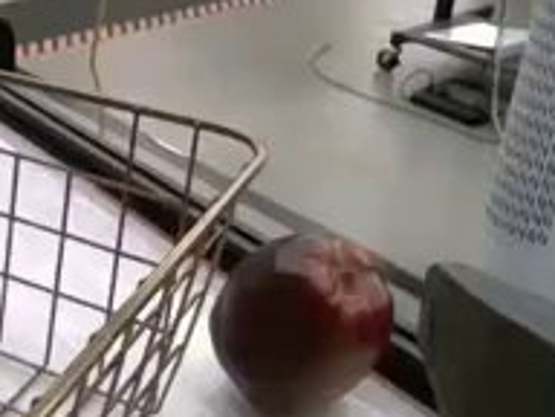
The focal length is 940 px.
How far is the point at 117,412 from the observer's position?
15.01 inches

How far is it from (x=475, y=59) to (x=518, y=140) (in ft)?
5.050

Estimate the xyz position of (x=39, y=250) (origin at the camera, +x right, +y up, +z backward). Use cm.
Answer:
(-12.6, -2.3, -48.9)

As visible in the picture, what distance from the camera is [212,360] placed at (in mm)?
433

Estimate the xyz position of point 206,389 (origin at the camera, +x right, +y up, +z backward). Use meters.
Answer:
(-0.032, -0.078, -0.416)

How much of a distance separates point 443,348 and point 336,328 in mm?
263

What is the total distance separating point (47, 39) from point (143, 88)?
1.519ft

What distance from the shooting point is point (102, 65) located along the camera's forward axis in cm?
303.9

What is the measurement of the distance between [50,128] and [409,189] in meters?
2.001

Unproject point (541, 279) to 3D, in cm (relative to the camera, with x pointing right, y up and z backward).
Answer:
(43.4, -11.8, -179.0)

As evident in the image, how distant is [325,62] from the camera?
10.887 ft

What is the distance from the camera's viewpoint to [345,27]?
365.0cm

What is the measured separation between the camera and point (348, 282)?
37.6cm

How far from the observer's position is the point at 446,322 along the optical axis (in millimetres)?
110

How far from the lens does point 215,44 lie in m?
3.339

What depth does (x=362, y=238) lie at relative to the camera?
2.292 meters
